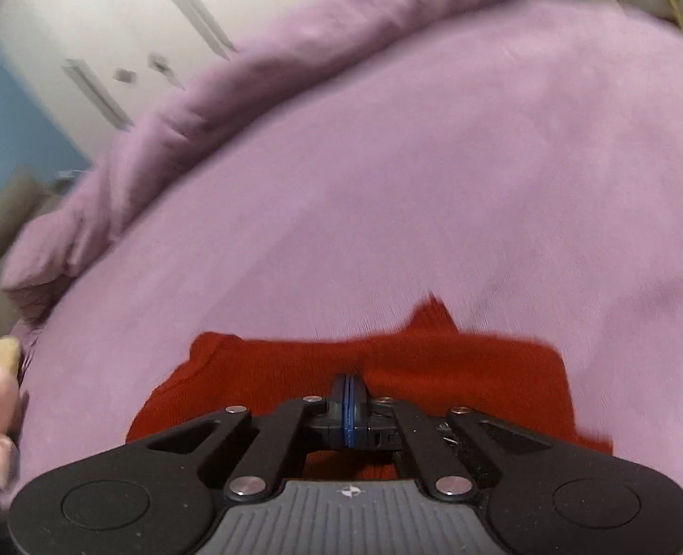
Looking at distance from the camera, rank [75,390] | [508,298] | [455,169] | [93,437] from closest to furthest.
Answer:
[508,298] → [455,169] → [93,437] → [75,390]

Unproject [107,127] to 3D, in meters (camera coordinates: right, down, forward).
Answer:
(-1.480, -0.976, 1.693)

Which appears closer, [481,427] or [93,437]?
[481,427]

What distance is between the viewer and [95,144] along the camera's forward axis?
175.4 centimetres

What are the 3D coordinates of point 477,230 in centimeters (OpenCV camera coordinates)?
(7.2, -2.6, 17.6)

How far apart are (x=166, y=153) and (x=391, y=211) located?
59.0 cm

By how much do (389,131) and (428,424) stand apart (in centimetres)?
27.8

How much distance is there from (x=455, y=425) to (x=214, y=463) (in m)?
0.058

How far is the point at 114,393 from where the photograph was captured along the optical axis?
0.281m

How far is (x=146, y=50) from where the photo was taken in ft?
4.653

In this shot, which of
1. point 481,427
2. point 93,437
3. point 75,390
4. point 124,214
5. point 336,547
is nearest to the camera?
point 336,547

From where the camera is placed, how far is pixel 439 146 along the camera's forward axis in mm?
244

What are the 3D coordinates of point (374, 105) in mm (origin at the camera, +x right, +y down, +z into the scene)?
(36, -195, 360)

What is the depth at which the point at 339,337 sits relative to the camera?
178 millimetres

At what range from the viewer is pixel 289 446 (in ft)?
0.227

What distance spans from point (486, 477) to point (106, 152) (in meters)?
0.955

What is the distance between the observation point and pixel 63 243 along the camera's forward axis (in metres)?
0.704

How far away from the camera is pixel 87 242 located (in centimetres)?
70.1

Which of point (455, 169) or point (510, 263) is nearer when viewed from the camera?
point (510, 263)

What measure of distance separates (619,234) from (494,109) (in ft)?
0.527

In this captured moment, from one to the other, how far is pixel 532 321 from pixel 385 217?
12.0 centimetres

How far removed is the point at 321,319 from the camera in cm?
19.4
